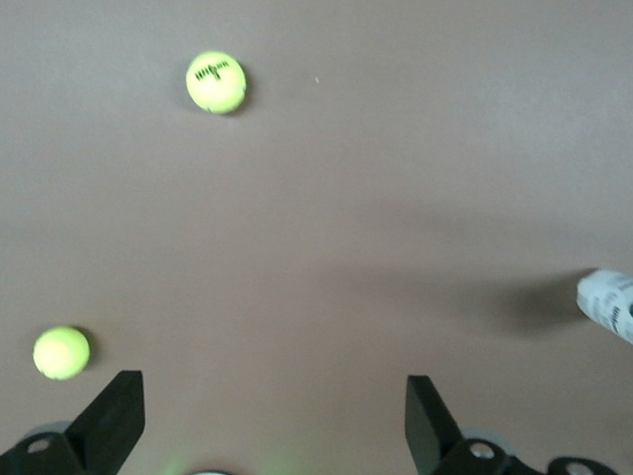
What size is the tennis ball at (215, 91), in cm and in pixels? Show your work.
Actual size: about 6.8 cm
Edge pixels: (215, 52), (215, 113)
Size in the image = 113 - 52 = 61 px
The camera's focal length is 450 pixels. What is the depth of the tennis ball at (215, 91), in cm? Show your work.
Distance from the camera = focal length * actual size / size in the image = 450 * 6.8 / 61 = 50.2 cm
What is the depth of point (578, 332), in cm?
63.5
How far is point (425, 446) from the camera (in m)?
0.125
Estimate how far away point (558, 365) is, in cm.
64.5
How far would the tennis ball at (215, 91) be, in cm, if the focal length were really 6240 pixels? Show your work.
Distance from the camera = focal length * actual size / size in the image = 6240 * 6.8 / 61 = 695.6 cm
